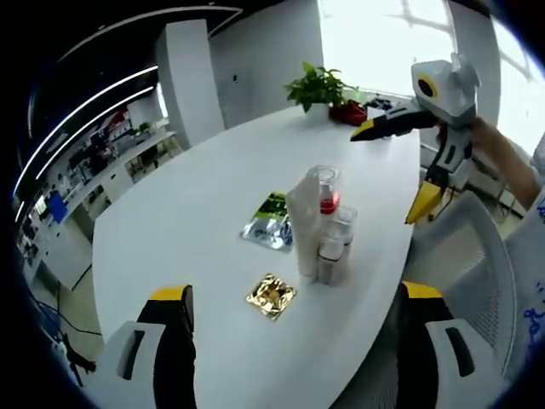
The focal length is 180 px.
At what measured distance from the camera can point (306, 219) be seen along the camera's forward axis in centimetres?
18.1

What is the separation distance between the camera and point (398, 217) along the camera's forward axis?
359 millimetres

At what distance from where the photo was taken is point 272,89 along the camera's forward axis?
7.636ft

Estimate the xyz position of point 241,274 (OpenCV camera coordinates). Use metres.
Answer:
(-0.086, 0.117, 0.303)

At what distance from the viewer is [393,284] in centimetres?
24.9

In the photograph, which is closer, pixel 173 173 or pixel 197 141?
pixel 173 173

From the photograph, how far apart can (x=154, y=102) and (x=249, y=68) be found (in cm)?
320.6

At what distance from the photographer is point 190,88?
182.3cm

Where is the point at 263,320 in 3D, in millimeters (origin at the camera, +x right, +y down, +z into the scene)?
(-39, 169, 236)

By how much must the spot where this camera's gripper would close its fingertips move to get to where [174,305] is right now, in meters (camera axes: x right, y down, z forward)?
(-0.057, -0.001, -0.055)

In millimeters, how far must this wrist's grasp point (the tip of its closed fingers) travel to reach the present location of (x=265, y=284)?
181

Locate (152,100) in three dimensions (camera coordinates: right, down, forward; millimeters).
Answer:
(-3669, -2899, 3087)

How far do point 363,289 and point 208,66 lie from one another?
9.974 ft

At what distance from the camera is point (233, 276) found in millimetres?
301

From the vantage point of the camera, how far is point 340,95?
86.5 centimetres

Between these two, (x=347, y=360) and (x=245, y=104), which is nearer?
(x=347, y=360)

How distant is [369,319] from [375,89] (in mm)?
2373

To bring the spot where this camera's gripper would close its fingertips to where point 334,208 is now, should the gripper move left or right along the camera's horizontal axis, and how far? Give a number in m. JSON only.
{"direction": "right", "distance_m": 0.060}

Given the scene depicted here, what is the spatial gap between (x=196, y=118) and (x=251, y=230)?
2.59m

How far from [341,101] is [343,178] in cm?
68.3

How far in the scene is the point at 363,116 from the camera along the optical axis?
838mm

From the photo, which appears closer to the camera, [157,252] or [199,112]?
[157,252]

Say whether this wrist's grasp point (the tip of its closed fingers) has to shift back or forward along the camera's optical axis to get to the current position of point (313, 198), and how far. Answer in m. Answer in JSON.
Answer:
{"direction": "forward", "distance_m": 0.061}

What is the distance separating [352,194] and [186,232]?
431 mm

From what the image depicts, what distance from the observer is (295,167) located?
571mm

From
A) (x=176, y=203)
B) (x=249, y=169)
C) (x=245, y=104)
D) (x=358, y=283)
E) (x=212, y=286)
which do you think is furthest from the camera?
(x=245, y=104)

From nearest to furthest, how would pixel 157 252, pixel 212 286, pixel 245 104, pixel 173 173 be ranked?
pixel 212 286 < pixel 157 252 < pixel 173 173 < pixel 245 104
